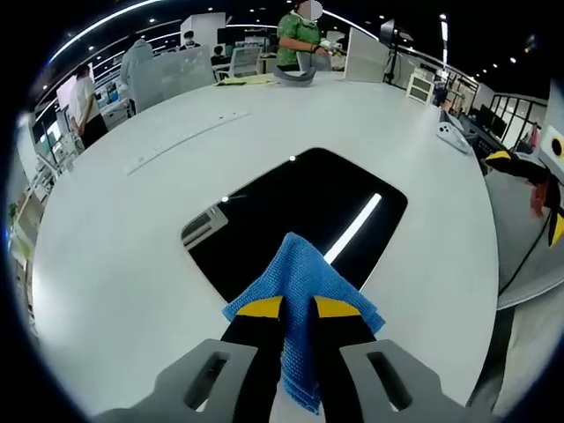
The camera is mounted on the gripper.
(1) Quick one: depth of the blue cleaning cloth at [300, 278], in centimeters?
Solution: approx. 12.1 centimeters
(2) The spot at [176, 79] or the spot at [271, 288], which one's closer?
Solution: the spot at [271, 288]
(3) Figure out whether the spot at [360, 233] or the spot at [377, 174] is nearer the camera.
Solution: the spot at [360, 233]
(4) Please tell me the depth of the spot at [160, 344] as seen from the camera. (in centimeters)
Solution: approx. 9.9 centimeters
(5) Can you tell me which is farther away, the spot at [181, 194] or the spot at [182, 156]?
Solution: the spot at [182, 156]
